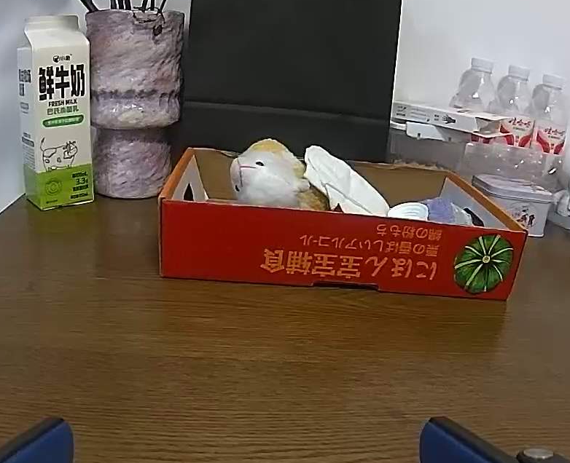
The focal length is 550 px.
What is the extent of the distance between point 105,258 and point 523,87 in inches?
24.75

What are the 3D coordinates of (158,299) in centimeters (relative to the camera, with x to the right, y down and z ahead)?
(-10.2, 5.4, 42.8)

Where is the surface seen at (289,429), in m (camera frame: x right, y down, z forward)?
(0.003, 0.112, 0.293)

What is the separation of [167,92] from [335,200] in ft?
0.899

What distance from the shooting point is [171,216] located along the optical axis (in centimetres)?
44.1

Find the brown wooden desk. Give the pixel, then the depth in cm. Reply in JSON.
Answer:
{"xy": [251, 386], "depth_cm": 33.0}

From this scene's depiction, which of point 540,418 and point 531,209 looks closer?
point 540,418

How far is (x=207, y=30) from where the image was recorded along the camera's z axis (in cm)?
61.9

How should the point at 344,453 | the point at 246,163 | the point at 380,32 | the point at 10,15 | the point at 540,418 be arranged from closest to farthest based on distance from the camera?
the point at 344,453, the point at 540,418, the point at 246,163, the point at 380,32, the point at 10,15

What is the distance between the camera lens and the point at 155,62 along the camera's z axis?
2.030ft

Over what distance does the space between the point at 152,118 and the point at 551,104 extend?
58.2 cm

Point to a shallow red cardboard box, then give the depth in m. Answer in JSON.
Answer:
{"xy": [342, 258], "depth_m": 0.463}

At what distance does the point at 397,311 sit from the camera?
0.446m

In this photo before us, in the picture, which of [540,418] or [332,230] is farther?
[332,230]

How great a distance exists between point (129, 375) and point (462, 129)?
0.504 metres

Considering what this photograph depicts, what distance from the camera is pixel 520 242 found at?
1.527 feet

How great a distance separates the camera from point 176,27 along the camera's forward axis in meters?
0.629

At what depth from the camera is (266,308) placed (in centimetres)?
43.1

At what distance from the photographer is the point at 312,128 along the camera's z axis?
661mm
